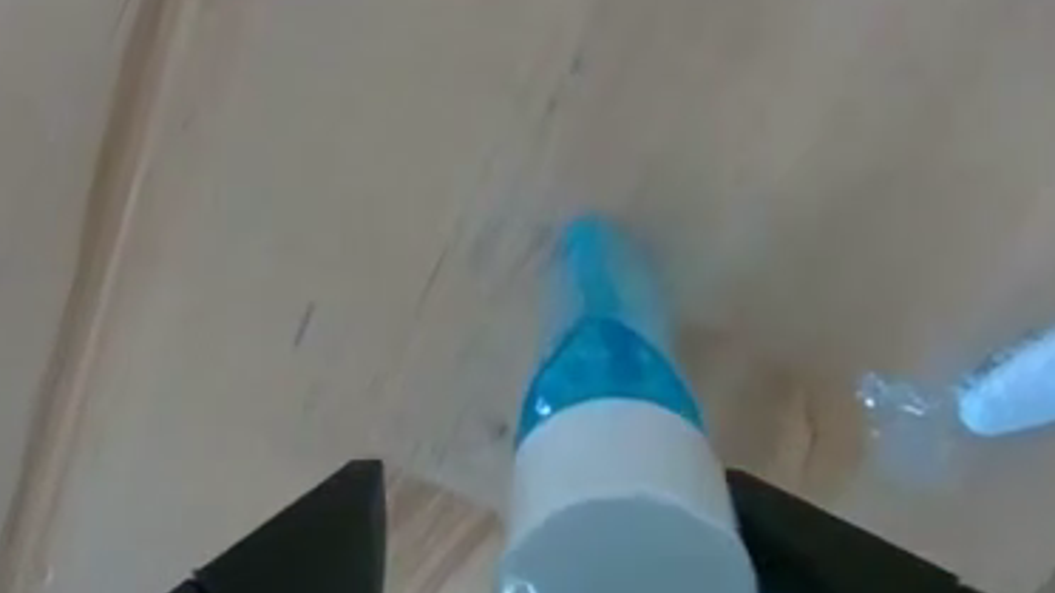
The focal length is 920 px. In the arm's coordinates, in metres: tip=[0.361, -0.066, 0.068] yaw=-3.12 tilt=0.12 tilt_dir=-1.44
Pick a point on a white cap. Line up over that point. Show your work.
White cap: pixel (628, 574)
Where the gripper would land: (546, 504)
Error right in the picture ≈ 0.004 m
Error up in the picture ≈ 0.008 m (as if seen from straight overhead; perspective puts the point's pixel below the landing spot)
Picture right, in the arm's axes = (cos(yaw), sin(yaw)) = (cos(-3.12), sin(-3.12)) = (-1.000, -0.022)
Picture up, in the arm's axes = (-sin(yaw), cos(yaw)) = (0.022, -1.000)
Move = error right · picture right + error up · picture up = 0.004 · (-1.000, -0.022) + 0.008 · (0.022, -1.000) = (-0.004, -0.008) m
New position = tip + move = (0.361, -0.066) + (-0.004, -0.008) = (0.357, -0.074) m
Distance to move = √((-0.004)² + (-0.008)²) = 0.009 m
Lined up to begin with (within 0.02 m)? 0.009 < 0.02, so yes
